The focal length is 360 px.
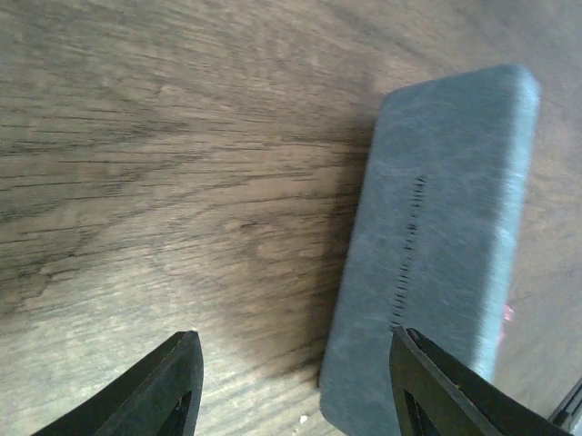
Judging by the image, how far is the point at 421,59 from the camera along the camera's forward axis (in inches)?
9.02

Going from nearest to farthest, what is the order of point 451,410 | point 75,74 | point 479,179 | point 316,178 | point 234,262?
1. point 451,410
2. point 75,74
3. point 479,179
4. point 234,262
5. point 316,178

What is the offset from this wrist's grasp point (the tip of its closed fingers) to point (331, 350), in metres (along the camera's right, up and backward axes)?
(0.017, -0.027, -0.074)

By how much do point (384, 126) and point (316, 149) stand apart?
3.4cm

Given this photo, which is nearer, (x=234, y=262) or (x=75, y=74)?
(x=75, y=74)

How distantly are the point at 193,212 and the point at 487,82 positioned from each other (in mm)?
125

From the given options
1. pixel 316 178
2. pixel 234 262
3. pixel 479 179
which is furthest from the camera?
pixel 316 178

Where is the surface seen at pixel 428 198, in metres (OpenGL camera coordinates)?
(0.055, 0.009, -0.145)

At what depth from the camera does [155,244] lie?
131 mm

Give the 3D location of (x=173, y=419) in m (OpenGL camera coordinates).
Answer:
(-0.027, -0.045, -0.080)

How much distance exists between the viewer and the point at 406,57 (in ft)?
0.72

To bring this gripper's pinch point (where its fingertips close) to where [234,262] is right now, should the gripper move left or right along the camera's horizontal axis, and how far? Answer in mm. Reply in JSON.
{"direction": "left", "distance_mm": 26}

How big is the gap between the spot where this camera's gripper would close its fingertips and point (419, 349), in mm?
33

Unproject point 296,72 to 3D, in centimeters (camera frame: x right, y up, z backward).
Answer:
(0.1, 7.0, -16.6)

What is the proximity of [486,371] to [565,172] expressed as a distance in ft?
1.44

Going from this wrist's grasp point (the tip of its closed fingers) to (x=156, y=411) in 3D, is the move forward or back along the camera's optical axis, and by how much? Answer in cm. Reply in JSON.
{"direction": "back", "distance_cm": 2.9}

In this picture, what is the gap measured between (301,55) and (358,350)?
0.14m

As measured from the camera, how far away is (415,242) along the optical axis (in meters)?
0.15

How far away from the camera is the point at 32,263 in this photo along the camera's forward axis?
0.352 feet

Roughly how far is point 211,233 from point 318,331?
0.271 ft

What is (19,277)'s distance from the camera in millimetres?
106

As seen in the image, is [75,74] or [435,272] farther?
[435,272]

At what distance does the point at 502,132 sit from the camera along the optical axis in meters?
0.13

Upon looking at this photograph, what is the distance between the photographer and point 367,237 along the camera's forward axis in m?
0.17

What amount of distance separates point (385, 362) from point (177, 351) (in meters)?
0.10

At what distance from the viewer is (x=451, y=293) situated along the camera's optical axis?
0.13 m

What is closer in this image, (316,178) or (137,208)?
(137,208)
